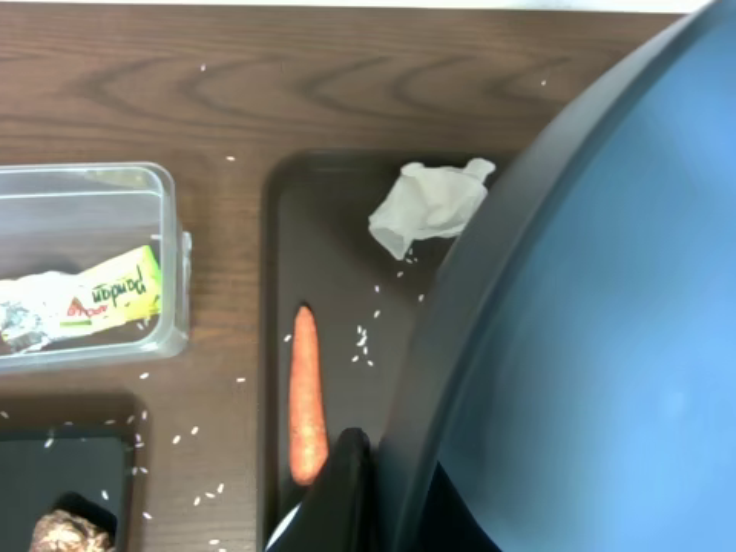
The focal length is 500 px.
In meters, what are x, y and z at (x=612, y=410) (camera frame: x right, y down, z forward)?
(0.064, 0.035, 0.129)

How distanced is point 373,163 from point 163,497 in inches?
13.04

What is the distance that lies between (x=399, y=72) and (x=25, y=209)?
356 millimetres

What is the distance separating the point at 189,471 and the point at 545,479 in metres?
0.33

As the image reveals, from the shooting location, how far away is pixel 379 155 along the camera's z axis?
0.48 m

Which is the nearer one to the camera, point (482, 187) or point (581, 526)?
point (581, 526)

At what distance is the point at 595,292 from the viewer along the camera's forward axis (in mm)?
119

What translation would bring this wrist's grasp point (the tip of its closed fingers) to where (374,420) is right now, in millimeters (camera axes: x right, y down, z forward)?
(4, 84, 311)

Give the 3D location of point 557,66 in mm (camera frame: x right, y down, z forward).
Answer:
(206, -228, 534)

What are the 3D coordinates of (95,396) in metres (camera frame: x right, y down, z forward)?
(-0.213, 0.094, 0.393)

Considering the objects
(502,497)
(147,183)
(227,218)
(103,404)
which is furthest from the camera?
(227,218)

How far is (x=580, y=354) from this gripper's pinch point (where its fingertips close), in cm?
5.9

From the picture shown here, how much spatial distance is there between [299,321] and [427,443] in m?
0.35

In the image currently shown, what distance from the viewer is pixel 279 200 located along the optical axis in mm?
453

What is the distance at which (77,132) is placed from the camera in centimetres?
45.5

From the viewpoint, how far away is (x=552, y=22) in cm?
55.2

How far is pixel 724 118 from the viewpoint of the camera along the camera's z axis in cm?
11.2

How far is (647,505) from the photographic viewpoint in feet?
0.45

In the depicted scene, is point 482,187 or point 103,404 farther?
point 482,187

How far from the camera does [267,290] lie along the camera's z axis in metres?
0.43

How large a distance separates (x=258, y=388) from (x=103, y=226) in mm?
183

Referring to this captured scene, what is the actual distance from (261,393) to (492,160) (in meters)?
0.31

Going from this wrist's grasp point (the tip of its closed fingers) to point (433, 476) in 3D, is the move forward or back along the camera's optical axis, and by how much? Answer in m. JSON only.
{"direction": "back", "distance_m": 0.023}

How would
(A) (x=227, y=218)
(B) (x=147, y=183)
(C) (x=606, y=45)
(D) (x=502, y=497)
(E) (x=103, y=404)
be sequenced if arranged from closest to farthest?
(D) (x=502, y=497)
(B) (x=147, y=183)
(E) (x=103, y=404)
(A) (x=227, y=218)
(C) (x=606, y=45)

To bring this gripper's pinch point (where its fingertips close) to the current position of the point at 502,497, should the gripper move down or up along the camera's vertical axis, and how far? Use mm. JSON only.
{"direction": "down", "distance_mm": 20}

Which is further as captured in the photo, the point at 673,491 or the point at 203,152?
the point at 203,152

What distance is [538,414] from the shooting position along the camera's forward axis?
0.397 ft
